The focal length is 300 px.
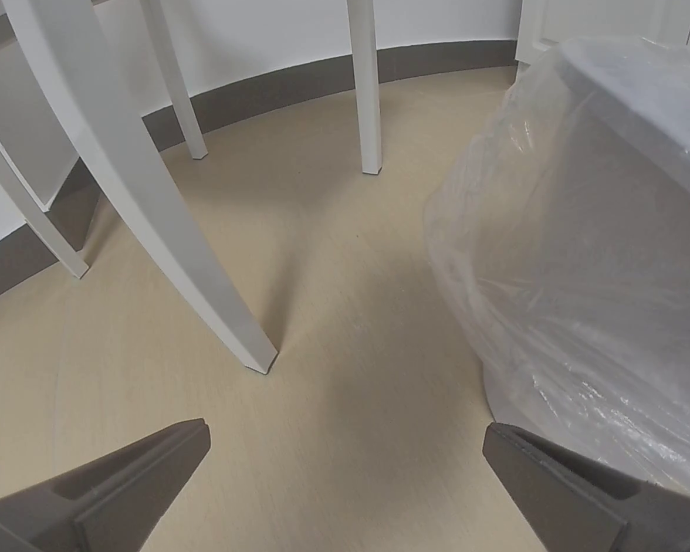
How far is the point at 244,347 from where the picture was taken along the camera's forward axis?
23.1 centimetres

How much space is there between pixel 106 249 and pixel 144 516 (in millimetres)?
515

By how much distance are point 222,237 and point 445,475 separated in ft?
1.250

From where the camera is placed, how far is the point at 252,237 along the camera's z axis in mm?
395

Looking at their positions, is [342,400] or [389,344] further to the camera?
[389,344]

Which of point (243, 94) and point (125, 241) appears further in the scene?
point (243, 94)

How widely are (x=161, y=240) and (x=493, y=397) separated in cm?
27.0

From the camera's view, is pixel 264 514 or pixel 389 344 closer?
pixel 264 514

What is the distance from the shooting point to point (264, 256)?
14.58 inches

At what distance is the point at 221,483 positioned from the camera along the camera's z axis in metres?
0.212

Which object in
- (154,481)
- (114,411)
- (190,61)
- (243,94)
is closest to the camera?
(154,481)

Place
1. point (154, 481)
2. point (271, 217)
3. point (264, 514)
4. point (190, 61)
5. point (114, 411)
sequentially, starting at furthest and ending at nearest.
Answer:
point (190, 61) → point (271, 217) → point (114, 411) → point (264, 514) → point (154, 481)

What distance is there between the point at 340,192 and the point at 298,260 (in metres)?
0.138

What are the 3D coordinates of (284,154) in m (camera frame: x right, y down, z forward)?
(-0.111, -0.225, 0.534)

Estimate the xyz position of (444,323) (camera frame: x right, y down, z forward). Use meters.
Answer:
(0.098, 0.047, 0.289)

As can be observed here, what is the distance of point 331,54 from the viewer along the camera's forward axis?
2.131 feet

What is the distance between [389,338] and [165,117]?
688mm

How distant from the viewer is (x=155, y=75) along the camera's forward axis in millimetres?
515

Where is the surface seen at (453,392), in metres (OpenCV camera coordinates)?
(0.095, 0.102, 0.245)

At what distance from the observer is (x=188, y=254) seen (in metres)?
0.157

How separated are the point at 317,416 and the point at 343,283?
144 mm

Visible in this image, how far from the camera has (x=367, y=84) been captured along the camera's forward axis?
358 millimetres

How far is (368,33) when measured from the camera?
308 millimetres
